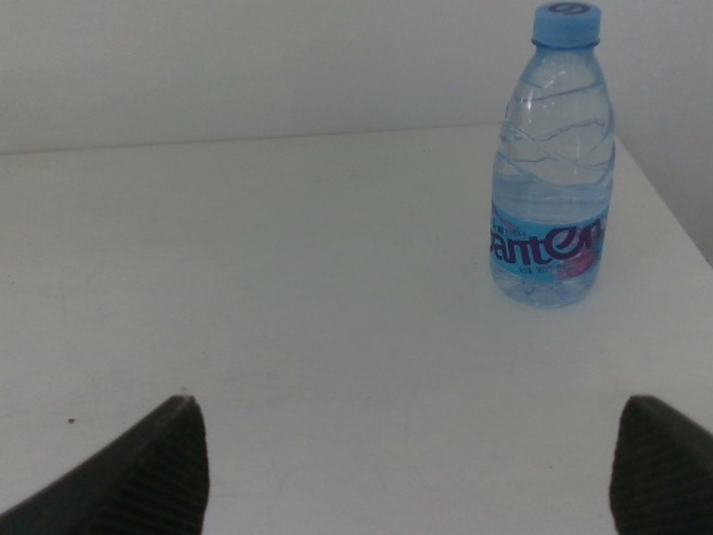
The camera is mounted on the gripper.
[request] What's the distance from my viewpoint to the surface at (x=205, y=379), in inches? No need to be exact.
[reply] approximately 15 in
[request] What's the distance from my viewpoint to the surface at (x=511, y=76), in inches? No need to be exact.
[reply] approximately 24 in
[request] What's the distance from my viewpoint to the surface at (x=201, y=289), in inches? No need to be exact.
[reply] approximately 17 in
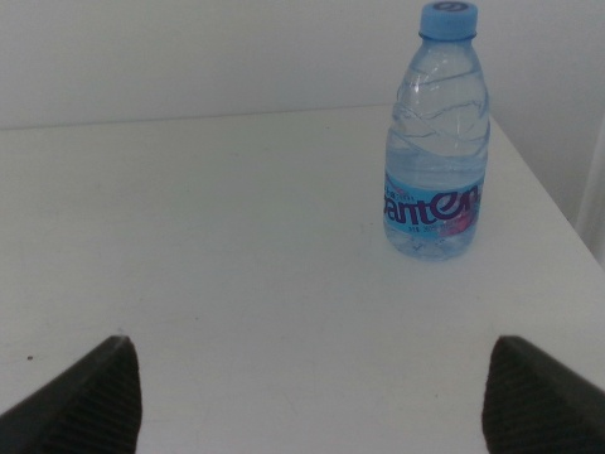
[request] What's the distance from my viewpoint to the surface at (x=327, y=49), in inches? No need to be exact.
[reply] approximately 24 in
[request] What's the distance from my viewpoint to the surface at (x=562, y=419), in inches? No need to be exact.
[reply] approximately 4 in
[request] What's the distance from my viewpoint to the surface at (x=227, y=186), in inches? No need to be exact.
[reply] approximately 20 in
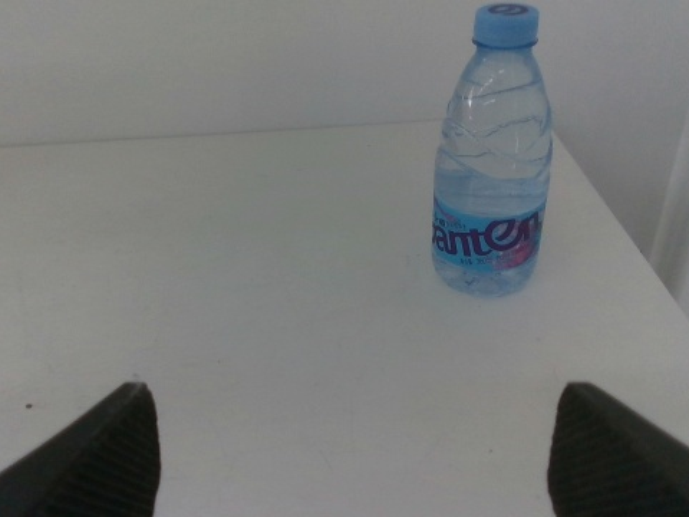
[request] What's the distance from my viewpoint to the surface at (x=99, y=364), in inches? No need to be exact.
[reply] approximately 15 in
[request] What's the distance from my viewpoint to the surface at (x=633, y=29), in inches? No need to be exact.
[reply] approximately 24 in
[request] What's the distance from my viewpoint to the surface at (x=201, y=208), in inches? No need to be exact.
[reply] approximately 20 in
